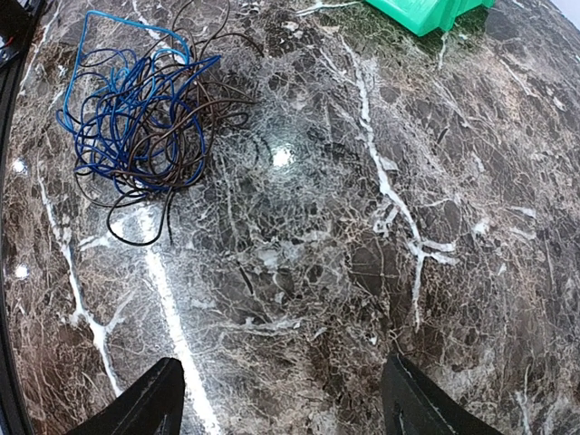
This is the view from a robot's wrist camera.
How much should the claw move across and up or down to aim at the green bin at (421, 17)? Measure in inches. Leave out the unit. Count right and up as positive.
Answer: 4.1, 5.7
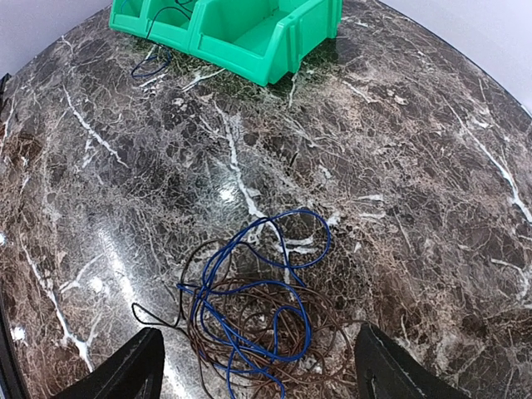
How much should the claw move across and up or down to aim at the green three-compartment bin at (259, 39)? Measure in inches. Leave out the unit. Count right and up as positive.
Answer: 0.0, 5.3
